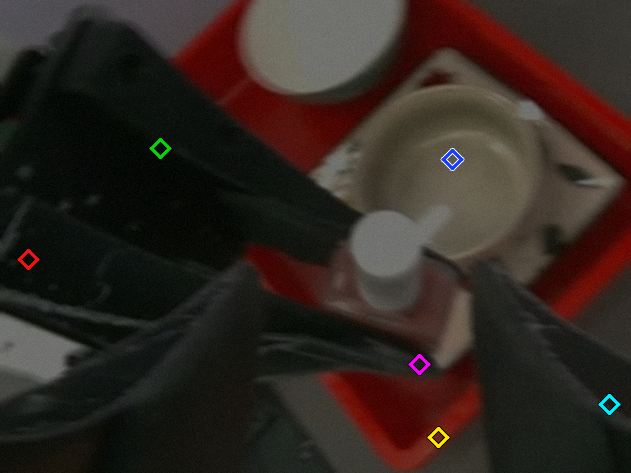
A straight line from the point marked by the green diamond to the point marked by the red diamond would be 4.4 centimetres long.
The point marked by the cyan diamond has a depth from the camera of 7.5 centimetres.
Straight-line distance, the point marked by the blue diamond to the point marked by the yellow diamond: 22.6 centimetres.
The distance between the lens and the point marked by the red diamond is 15.4 centimetres.
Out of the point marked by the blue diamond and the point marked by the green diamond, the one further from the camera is the point marked by the blue diamond.
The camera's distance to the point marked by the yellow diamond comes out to 45.9 centimetres.
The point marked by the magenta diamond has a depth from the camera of 19.7 centimetres.
